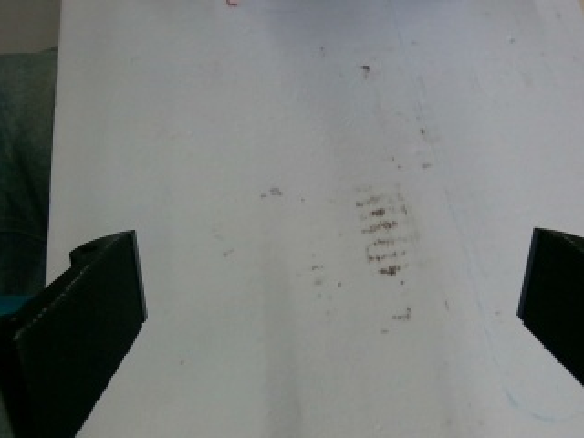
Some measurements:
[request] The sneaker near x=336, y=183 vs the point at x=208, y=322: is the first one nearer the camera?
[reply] not in view
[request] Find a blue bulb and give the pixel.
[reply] not found
[request] How distant is the white sheet near x=267, y=137 from the point at x=415, y=194, in inches?
[reply] 4.9
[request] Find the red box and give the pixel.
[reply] red box not found
